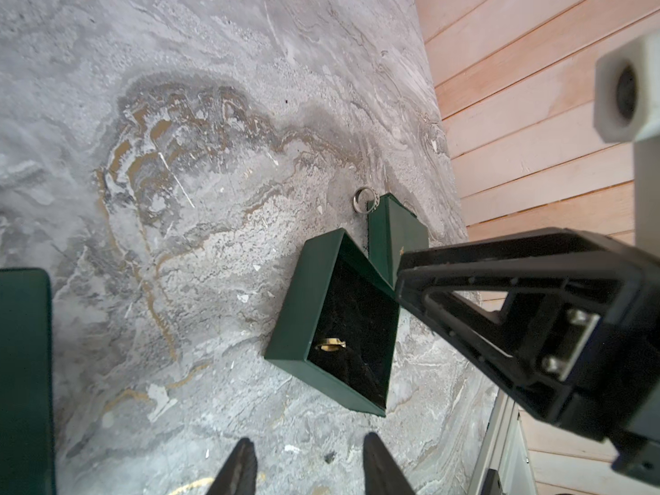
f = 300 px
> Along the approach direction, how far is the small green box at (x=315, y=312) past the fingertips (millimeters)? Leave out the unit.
73
